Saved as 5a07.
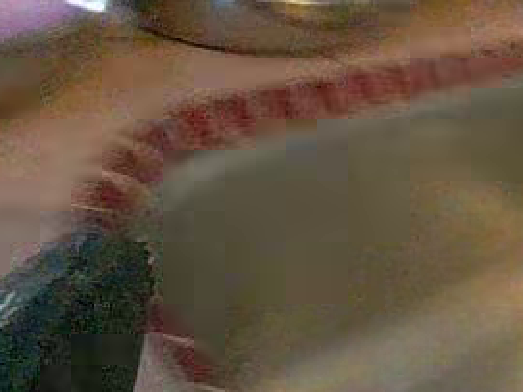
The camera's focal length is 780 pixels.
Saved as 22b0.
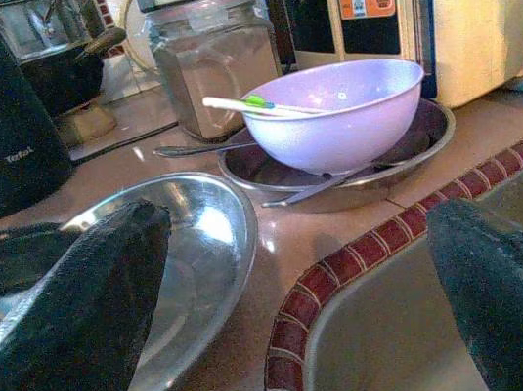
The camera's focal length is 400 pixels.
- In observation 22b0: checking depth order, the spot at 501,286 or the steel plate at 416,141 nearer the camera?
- The spot at 501,286
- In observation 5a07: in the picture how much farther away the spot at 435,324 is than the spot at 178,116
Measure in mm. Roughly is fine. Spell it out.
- One hundred eleven millimetres
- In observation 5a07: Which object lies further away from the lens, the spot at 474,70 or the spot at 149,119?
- The spot at 474,70
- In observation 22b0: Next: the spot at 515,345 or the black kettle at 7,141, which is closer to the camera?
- The spot at 515,345
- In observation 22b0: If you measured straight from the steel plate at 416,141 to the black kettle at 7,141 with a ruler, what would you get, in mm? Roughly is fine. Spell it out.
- Three hundred eighty-three millimetres
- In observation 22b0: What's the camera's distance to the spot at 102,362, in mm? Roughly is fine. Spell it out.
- Sixty-seven millimetres
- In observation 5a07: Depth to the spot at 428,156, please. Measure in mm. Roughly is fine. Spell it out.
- Three hundred fifty-two millimetres
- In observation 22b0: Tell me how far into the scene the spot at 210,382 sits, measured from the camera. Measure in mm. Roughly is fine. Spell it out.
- One hundred seventy-seven millimetres
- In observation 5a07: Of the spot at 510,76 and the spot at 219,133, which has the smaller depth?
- The spot at 219,133
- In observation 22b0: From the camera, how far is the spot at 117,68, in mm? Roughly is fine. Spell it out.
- Seven hundred eighty-one millimetres
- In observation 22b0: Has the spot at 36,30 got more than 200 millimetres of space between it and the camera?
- Yes
